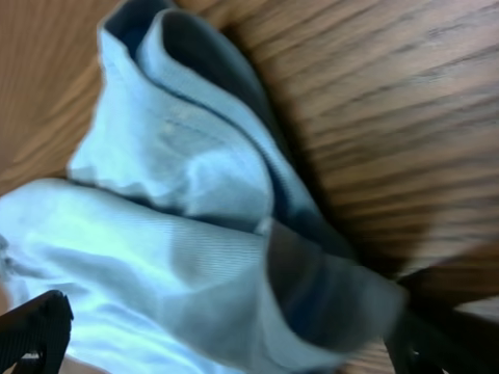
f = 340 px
Relative to the gripper, how far over to the left or right is the blue cloth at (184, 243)?
=> 16 millimeters to the left
How much distance separates the camera from the blue cloth?
=> 127 millimeters
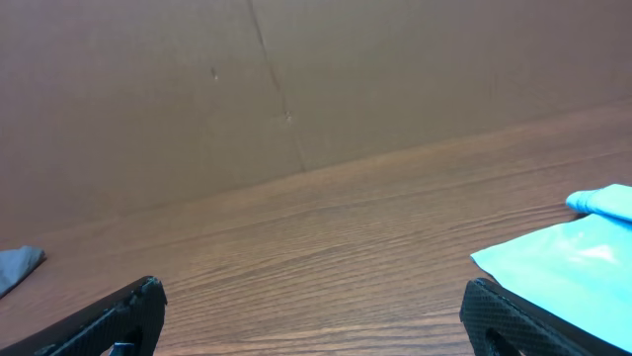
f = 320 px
Relative to the gripper, how far over to the left or right is the blue cloth at (563, 266)?
=> 227 millimeters to the right
How much distance separates the camera from the blue cloth at (563, 266)?
=> 289 millimeters
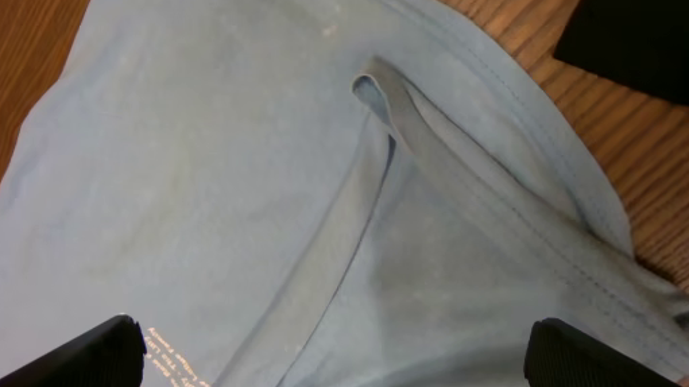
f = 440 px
Relative to the gripper, how far over to the left or right is the black cloth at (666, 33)?
=> 119 millimeters to the right
How much distance separates the camera from the black cloth?
=> 156 millimeters
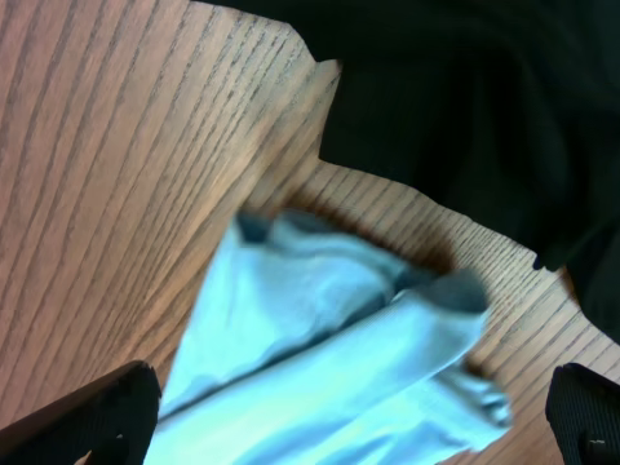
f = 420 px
Relative to the gripper, how far over to the left or right is the blue cloth at (320, 379)?
=> 17 millimeters to the left
How much distance separates the camera from the black cloth at (567, 114)?
=> 159 millimeters
